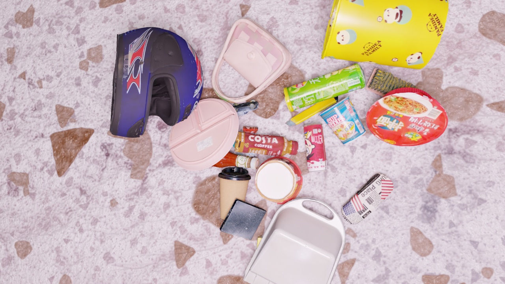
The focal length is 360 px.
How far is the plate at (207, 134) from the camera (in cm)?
102.7
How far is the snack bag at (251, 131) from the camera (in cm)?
105.1
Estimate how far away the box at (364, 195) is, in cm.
98.5
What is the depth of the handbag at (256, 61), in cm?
105.3
